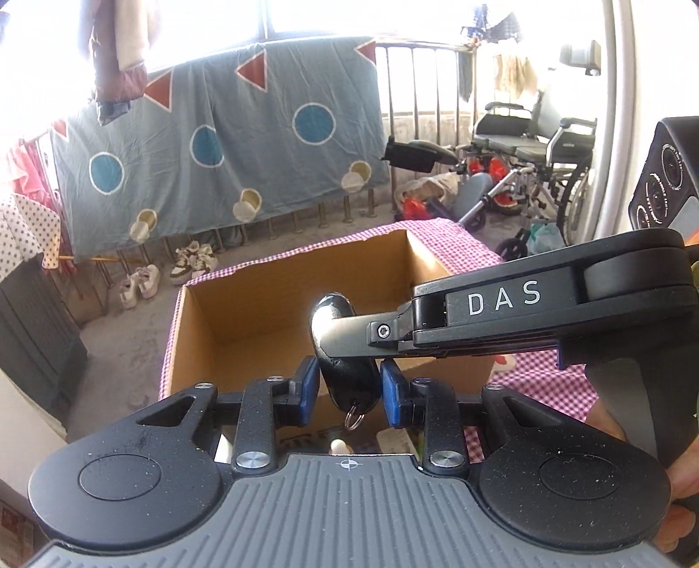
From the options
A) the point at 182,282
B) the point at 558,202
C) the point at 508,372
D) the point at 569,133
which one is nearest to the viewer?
the point at 508,372

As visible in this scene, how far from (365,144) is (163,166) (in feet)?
3.277

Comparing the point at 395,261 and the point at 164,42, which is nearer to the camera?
the point at 395,261

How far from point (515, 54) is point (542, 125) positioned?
0.589 m

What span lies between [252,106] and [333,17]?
0.629 m

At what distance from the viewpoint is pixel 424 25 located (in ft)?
4.258

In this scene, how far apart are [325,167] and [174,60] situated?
959mm

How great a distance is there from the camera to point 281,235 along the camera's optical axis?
170.2 cm

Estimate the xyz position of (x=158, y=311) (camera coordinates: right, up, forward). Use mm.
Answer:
(-857, -104, 1276)

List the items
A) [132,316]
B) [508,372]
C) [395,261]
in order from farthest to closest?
[132,316], [395,261], [508,372]

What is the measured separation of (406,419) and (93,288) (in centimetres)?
185.7

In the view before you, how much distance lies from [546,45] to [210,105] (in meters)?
1.740

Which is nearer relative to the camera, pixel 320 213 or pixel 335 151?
pixel 335 151

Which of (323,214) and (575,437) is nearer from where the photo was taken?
(575,437)

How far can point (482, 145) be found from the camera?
129.0 centimetres

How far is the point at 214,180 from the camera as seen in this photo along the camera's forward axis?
55.07 inches

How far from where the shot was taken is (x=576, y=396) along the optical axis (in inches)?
11.84

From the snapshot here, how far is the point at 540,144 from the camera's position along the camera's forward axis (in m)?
1.205

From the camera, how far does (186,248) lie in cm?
149.2

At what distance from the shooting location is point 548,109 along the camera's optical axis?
4.070 ft

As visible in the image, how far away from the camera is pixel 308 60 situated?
1226 millimetres

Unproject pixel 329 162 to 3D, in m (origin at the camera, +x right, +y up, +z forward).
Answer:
(-0.108, 0.619, 1.534)

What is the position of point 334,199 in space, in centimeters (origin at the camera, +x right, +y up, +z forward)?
(-8.5, 45.7, 164.4)
